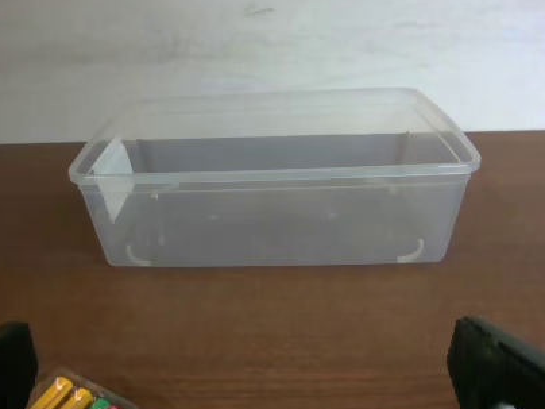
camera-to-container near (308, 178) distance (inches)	12.8
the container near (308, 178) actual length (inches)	11.6
